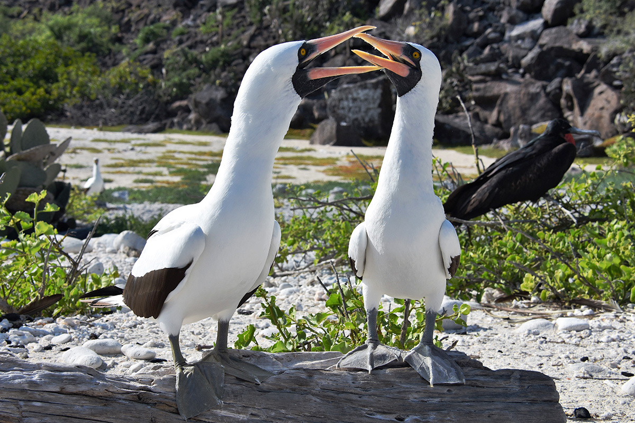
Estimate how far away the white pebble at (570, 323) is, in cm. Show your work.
Edge pixels: (555, 324), (589, 325)
Actual span ≈ 21.7 cm
Apparent span = √((589 − 555)² + (325 − 324)²) = 34 px
Focal length ≈ 550 px
Depth = focal length × actual span / apparent span = 550 × 21.7 / 34 = 351.0 cm
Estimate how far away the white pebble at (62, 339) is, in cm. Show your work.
Edge pixels: (51, 342), (72, 336)
Actual span ≈ 12.8 cm
Apparent span = √((72 − 51)² + (342 − 336)²) = 22 px
Depth = focal length × actual span / apparent span = 550 × 12.8 / 22 = 320.0 cm
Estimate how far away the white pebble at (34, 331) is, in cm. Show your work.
Edge pixels: (18, 328), (50, 334)
Actual span ≈ 19.6 cm
Apparent span = √((50 − 18)² + (334 − 328)²) = 33 px
Depth = focal length × actual span / apparent span = 550 × 19.6 / 33 = 326.7 cm
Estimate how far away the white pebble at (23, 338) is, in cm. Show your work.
Edge pixels: (8, 338), (35, 338)
Actual span ≈ 15.7 cm
Apparent span = 35 − 8 = 27 px
Depth = focal length × actual span / apparent span = 550 × 15.7 / 27 = 319.8 cm
